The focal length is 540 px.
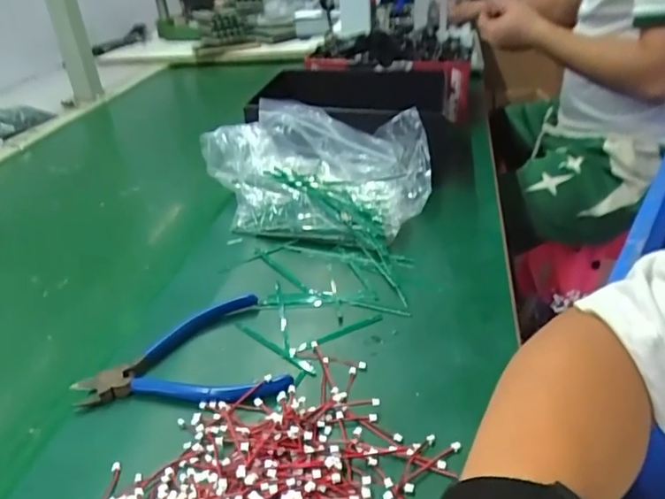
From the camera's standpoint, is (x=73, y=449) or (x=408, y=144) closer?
(x=73, y=449)

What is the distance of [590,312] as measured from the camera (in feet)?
1.012

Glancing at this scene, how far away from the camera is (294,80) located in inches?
32.03

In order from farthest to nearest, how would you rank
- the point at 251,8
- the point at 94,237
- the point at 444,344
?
the point at 251,8 > the point at 94,237 > the point at 444,344

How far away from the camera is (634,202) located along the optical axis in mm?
1024

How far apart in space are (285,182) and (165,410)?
26.8cm

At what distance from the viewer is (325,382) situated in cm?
37.3

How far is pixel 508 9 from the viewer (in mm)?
1059

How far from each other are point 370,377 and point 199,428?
119mm

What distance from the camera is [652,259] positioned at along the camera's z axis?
0.321 metres

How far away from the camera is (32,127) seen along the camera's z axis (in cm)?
90.1

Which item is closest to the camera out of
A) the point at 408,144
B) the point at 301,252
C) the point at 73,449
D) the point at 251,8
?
the point at 73,449

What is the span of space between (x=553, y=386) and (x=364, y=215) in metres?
0.273

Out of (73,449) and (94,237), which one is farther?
(94,237)

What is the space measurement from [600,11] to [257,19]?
827 millimetres

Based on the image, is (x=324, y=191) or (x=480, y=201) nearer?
(x=324, y=191)

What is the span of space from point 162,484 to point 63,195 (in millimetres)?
467

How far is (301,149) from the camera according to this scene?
569 mm

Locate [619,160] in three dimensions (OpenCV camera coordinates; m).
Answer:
(0.537, -0.166, 1.006)

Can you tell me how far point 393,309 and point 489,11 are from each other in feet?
2.734

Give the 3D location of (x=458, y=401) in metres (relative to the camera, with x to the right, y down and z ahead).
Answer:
(0.082, 0.099, 0.351)

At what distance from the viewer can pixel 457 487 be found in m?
0.240

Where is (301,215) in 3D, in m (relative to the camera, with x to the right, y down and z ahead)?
(-0.031, -0.034, 0.533)
